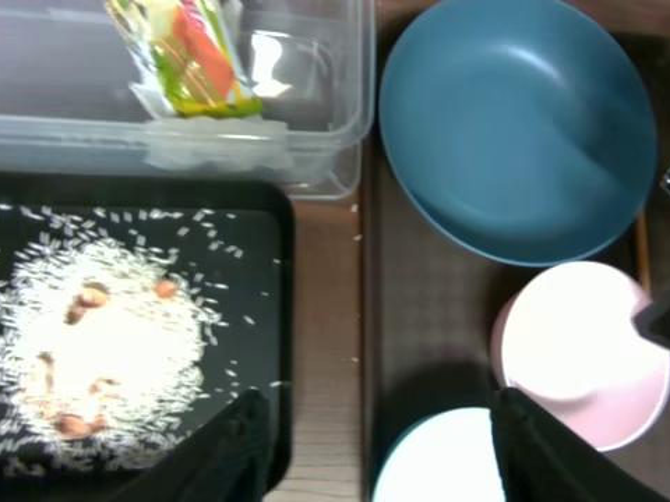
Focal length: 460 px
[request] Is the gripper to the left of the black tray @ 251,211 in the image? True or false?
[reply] False.
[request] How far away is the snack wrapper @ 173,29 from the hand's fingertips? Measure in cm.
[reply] 24.4
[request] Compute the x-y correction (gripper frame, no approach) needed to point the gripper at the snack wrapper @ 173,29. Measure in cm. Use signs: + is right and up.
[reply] [-11.2, 7.3]
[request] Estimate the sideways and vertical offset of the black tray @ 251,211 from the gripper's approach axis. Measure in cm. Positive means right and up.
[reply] [-8.7, -4.1]
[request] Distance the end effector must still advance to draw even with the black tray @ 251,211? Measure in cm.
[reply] 22.4
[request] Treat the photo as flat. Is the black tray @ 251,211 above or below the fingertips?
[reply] Above.
